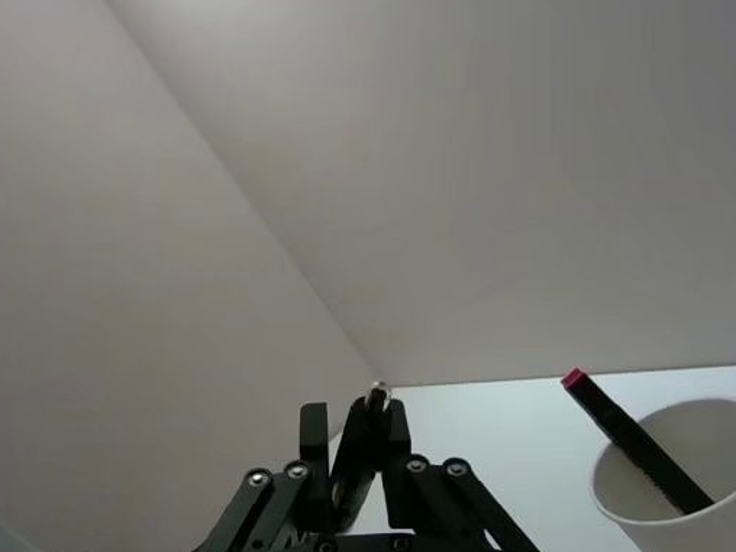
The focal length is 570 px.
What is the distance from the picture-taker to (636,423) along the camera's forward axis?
0.31m

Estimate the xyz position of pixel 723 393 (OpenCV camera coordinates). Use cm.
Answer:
(30.7, 10.1, 51.1)

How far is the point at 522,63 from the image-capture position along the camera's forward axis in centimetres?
49.5

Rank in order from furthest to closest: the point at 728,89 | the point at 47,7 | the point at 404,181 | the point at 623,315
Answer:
the point at 47,7 > the point at 404,181 > the point at 623,315 > the point at 728,89

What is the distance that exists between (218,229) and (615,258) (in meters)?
0.62

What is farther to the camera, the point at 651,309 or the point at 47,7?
the point at 47,7

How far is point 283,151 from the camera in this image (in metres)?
0.83

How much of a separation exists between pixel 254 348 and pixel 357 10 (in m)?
0.57

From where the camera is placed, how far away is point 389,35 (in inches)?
22.36

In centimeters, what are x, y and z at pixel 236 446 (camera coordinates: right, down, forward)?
(-21.2, 27.5, 91.9)

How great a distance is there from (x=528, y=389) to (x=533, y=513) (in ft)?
0.71

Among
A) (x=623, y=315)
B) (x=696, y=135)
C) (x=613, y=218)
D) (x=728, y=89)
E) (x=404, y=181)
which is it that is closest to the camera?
(x=728, y=89)

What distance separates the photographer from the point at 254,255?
0.97 meters

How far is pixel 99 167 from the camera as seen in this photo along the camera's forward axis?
0.86 metres

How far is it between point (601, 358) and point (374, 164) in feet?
1.13

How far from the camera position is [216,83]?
2.760ft

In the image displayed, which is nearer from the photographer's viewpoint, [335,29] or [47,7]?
[335,29]

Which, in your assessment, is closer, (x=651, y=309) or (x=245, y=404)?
(x=651, y=309)

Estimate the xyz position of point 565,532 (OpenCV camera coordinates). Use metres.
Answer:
(0.159, 0.208, 0.478)

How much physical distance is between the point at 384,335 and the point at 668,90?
2.012 feet

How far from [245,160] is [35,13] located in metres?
0.39

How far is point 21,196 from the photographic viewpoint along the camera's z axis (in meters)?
0.80

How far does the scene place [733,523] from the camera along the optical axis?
9.68 inches
